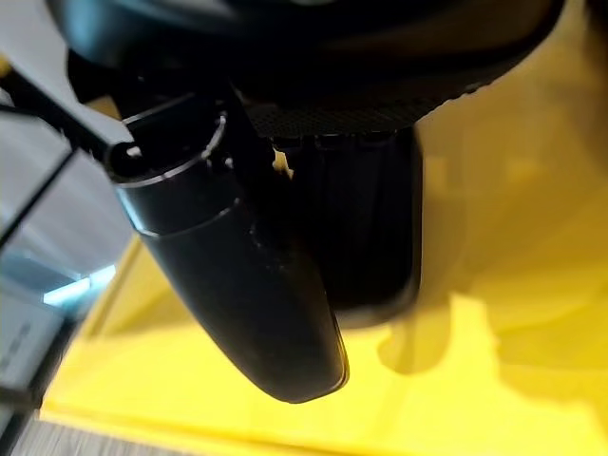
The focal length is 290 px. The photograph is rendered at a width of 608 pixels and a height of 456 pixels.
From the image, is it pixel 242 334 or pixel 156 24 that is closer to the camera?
pixel 156 24

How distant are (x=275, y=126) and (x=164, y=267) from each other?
41mm

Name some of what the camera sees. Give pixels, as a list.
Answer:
- dark block (380, 286)

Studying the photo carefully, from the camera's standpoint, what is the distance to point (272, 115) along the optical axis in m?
0.062

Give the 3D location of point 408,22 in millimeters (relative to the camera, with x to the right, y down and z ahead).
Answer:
(15, -31, 42)

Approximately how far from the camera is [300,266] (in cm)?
6.8

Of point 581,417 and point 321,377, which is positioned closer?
point 321,377

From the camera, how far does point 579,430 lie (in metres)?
0.143

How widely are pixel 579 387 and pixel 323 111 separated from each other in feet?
0.670

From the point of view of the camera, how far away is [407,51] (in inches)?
1.80

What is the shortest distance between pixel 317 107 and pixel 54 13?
0.148ft

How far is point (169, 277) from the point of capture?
0.205ft

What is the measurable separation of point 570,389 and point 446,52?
0.200 metres

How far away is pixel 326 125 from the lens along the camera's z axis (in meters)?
0.069

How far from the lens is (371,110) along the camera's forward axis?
60 millimetres

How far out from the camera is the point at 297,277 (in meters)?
0.067

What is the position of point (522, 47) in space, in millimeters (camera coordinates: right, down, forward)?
(36, -31, 47)
